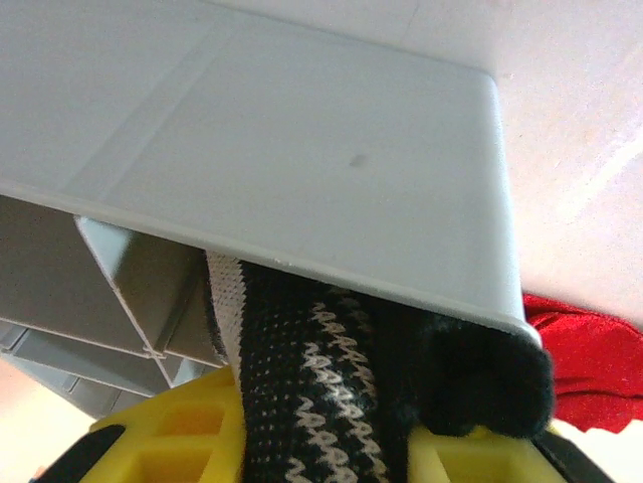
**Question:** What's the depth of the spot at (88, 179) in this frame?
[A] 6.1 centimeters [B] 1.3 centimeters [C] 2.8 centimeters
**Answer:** A

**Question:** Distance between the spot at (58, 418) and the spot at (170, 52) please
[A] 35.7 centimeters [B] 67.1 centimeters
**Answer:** B

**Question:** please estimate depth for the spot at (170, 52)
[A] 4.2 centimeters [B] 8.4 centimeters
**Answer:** B

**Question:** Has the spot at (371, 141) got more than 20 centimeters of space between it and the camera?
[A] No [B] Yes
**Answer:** A

